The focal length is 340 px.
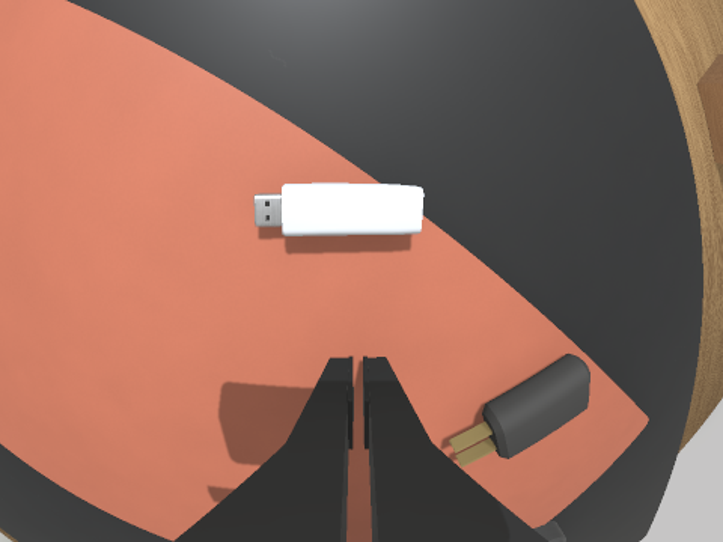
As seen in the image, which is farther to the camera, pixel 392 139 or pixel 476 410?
pixel 476 410

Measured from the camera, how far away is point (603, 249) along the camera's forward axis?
11.1 cm

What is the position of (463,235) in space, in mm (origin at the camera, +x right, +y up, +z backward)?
(31, 11, -99)

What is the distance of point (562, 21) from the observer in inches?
3.11

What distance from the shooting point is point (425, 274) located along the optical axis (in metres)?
0.10

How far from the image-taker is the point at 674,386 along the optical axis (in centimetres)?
17.3

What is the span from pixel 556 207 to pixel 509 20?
0.06 meters

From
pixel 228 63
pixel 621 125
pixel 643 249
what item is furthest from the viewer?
pixel 643 249

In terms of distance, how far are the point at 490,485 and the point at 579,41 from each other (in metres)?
0.21

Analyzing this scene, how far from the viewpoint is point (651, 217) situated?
11.2 centimetres

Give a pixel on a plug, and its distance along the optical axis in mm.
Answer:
(342, 210), 79 mm

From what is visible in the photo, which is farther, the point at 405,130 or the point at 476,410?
the point at 476,410

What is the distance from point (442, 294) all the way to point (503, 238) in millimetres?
27

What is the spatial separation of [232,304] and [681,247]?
21.3 cm

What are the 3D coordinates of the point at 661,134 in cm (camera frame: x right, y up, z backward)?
(13.5, 6.1, -9.9)

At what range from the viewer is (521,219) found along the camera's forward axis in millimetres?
100

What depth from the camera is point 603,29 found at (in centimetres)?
8.1

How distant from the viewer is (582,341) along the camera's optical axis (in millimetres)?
125
